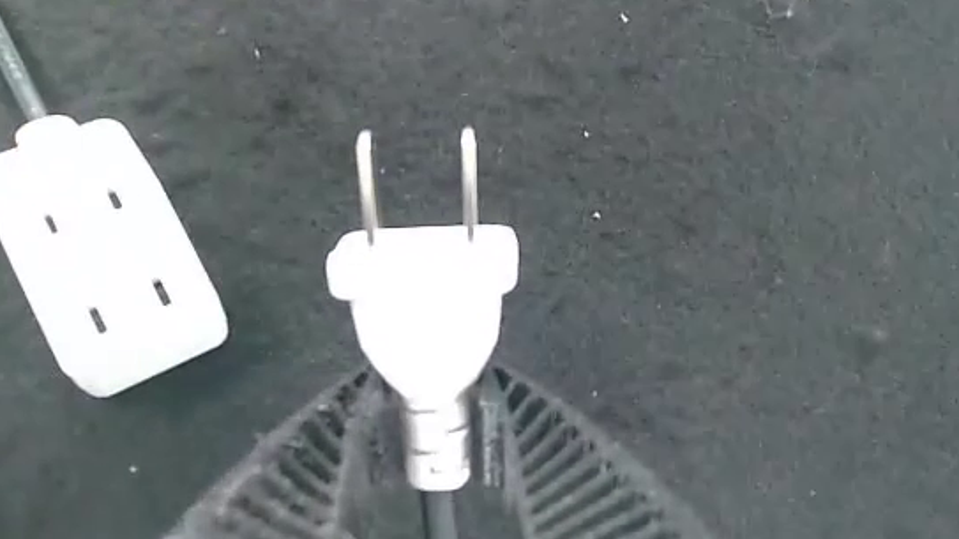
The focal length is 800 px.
The physical length of the white outlet socket block comes to roughly 5.6 cm.
